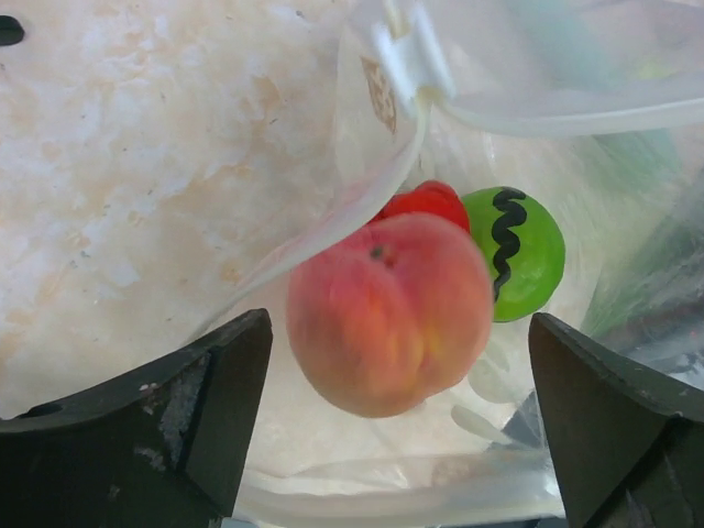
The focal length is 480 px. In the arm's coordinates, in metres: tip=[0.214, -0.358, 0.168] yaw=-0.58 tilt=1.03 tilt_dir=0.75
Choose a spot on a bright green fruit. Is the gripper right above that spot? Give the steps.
Bright green fruit: at (521, 250)
Going straight down, the gripper lands at: (301, 322)
Offset right in the image ≈ 0.102 m
Offset up in the image ≈ 0.039 m
Image right, in the arm's axes = (cos(yaw), sin(yaw)) = (cos(-0.58), sin(-0.58)) = (0.836, -0.548)
Image up, in the arm's axes = (-sin(yaw), cos(yaw)) = (0.548, 0.836)
Move = offset right × image right + offset up × image up = 0.102 × (0.836, -0.548) + 0.039 × (0.548, 0.836) = (0.107, -0.023) m
Target = tip + move = (0.214, -0.358) + (0.107, -0.023) = (0.321, -0.381) m
Distance to move = √(0.107² + (-0.023)²) = 0.109 m
Lined up (within 0.02 m)? 0.109 ≥ 0.02, so no
